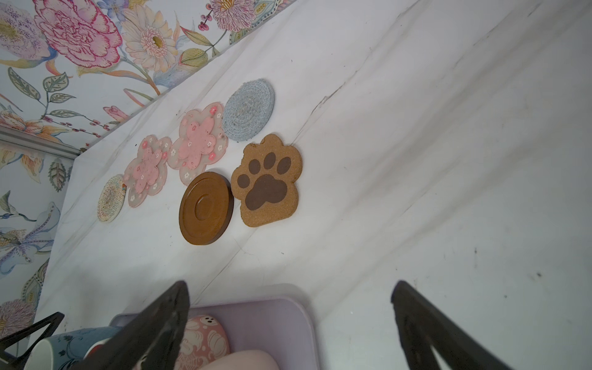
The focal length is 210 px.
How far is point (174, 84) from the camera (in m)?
0.54
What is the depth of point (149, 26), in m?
0.42
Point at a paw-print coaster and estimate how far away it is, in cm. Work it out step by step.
Location: (268, 171)
Endpoints: (258, 144), (279, 219)
Size in the image = √((279 − 258)² + (219 − 144)²) = 78 px
Real size ≈ 11.2 cm
Depth = focal length × real size ÷ size in the image = 210 × 11.2 ÷ 78 = 30.2 cm
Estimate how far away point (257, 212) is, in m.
0.28
